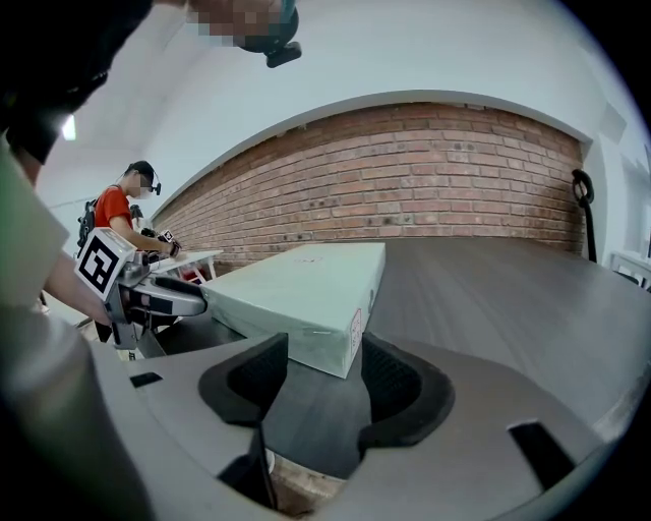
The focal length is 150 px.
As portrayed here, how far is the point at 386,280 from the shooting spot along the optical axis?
0.30m

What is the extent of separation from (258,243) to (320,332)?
107.4 centimetres

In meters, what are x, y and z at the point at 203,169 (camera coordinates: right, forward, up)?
(-0.962, 0.930, 0.684)

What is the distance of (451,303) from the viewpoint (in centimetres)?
18.9

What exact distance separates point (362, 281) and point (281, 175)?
93.2 cm

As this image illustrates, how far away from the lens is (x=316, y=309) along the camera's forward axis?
117mm

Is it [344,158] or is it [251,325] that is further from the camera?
[344,158]

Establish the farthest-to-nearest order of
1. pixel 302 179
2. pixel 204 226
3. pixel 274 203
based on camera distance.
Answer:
pixel 204 226, pixel 274 203, pixel 302 179

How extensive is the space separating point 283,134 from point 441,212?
98.6cm

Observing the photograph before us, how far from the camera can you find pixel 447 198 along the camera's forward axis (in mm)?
595

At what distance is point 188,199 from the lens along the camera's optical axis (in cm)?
128.9

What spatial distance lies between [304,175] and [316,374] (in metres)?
0.90

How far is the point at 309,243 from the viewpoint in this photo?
0.91 meters

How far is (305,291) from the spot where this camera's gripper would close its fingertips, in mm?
41

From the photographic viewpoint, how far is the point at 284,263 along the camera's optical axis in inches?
9.34

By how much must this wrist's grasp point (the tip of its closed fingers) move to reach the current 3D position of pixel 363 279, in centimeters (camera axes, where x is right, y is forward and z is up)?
(4.5, 4.4, 3.0)

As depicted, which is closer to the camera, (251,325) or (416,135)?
(251,325)

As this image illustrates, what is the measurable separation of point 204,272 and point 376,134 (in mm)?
1782

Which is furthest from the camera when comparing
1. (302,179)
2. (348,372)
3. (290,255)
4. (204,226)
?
(204,226)

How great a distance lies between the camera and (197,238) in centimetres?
136.6

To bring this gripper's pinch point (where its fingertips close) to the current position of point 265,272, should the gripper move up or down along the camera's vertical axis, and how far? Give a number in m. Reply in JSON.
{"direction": "up", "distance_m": 0.031}

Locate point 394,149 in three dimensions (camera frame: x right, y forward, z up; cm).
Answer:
(32.9, 62.1, 51.7)

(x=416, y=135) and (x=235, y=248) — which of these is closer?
(x=416, y=135)

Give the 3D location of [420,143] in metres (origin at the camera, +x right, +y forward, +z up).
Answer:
(0.450, 0.569, 0.535)

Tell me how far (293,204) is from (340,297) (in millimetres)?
853

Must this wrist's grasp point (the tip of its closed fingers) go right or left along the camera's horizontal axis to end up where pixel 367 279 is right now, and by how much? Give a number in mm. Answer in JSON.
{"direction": "right", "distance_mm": 49}

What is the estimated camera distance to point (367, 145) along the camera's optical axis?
0.66 m
